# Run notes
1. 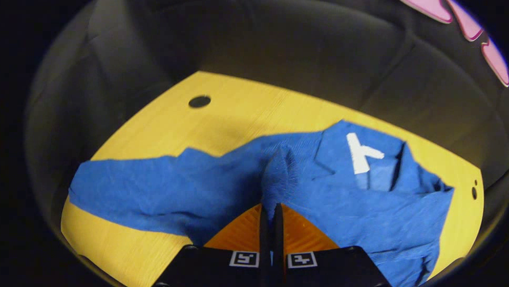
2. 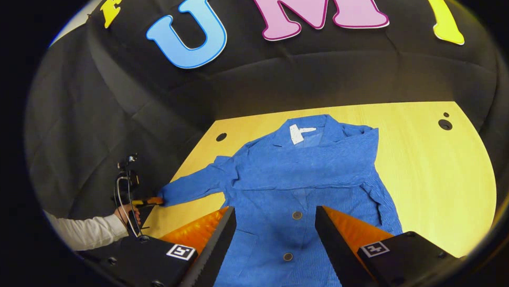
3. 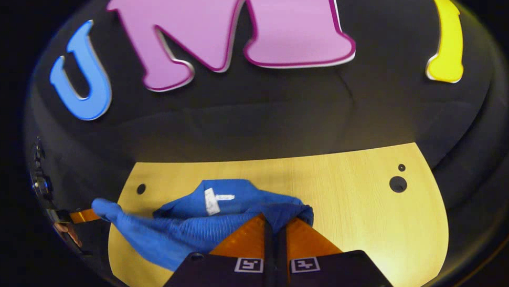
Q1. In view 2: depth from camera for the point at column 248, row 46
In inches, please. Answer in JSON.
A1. {"estimate_in": 17.4}

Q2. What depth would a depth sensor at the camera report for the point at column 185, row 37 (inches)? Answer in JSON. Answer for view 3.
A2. {"estimate_in": 7.2}

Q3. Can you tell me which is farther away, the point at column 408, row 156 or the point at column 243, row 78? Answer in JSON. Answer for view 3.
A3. {"estimate": "point at column 408, row 156"}

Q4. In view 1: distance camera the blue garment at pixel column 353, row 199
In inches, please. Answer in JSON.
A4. {"estimate_in": 7.5}

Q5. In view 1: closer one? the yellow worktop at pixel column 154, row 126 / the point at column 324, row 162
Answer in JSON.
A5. {"estimate": "point at column 324, row 162"}

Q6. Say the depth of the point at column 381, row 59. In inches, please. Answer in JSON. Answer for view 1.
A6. {"estimate_in": 8.0}

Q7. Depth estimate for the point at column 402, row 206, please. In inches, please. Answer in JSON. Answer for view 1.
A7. {"estimate_in": 6.6}

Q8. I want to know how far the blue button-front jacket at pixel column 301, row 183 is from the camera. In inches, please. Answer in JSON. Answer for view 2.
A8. {"estimate_in": 15.1}

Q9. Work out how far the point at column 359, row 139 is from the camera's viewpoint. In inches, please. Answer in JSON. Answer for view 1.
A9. {"estimate_in": 10.4}

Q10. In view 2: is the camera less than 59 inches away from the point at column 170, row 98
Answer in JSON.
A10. {"estimate": true}

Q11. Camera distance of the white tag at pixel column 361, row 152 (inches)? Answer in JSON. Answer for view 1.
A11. {"estimate_in": 9.8}

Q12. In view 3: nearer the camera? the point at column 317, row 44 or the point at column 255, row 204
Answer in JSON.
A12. {"estimate": "point at column 317, row 44"}

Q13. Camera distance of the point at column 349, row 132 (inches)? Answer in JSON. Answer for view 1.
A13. {"estimate_in": 10.8}

